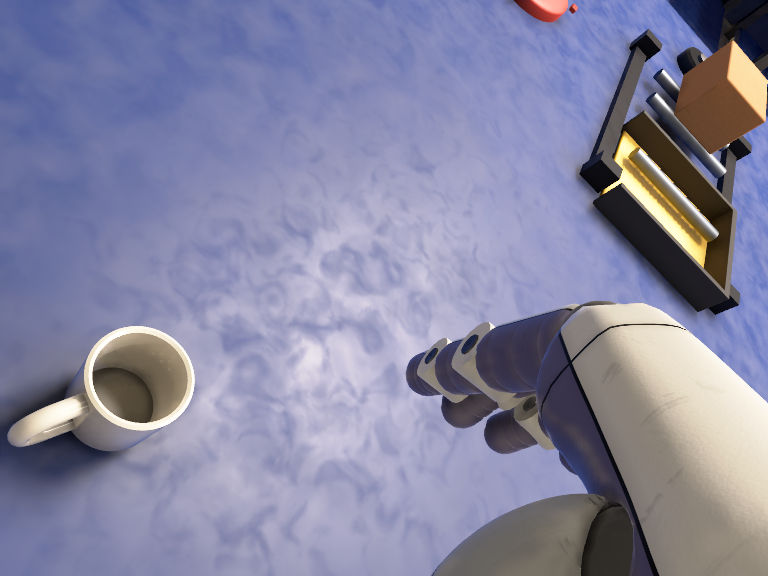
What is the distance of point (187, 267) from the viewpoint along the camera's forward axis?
492mm

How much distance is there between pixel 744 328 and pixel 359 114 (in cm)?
64.5

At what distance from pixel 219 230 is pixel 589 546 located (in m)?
0.46

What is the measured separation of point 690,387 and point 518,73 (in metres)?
0.85

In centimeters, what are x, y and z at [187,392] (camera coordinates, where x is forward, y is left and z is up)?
(38.8, 11.2, -5.9)

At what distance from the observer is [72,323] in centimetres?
42.9

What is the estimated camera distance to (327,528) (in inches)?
18.56

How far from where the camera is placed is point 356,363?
1.784 ft

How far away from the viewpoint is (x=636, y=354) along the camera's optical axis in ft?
0.37

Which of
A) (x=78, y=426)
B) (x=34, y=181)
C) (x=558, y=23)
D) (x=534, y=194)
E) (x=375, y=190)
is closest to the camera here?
(x=78, y=426)

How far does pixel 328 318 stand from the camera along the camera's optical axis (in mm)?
546

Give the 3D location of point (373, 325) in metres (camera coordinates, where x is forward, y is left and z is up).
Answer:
(0.570, 0.009, -0.031)

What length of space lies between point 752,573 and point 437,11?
2.780 feet

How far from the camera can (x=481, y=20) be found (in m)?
0.89

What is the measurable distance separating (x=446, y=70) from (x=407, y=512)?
0.51 metres

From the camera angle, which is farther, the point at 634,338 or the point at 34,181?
the point at 34,181

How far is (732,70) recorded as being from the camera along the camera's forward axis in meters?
1.00

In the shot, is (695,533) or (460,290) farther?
(460,290)

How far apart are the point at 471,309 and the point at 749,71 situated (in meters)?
0.71

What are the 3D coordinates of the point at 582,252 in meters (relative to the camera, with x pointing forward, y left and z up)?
(0.799, -0.233, 0.042)

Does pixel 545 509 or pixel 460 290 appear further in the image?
pixel 460 290

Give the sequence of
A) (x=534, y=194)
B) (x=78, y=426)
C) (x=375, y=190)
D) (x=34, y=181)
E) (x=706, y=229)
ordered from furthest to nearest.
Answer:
1. (x=706, y=229)
2. (x=534, y=194)
3. (x=375, y=190)
4. (x=34, y=181)
5. (x=78, y=426)

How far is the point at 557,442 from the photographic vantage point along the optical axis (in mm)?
122
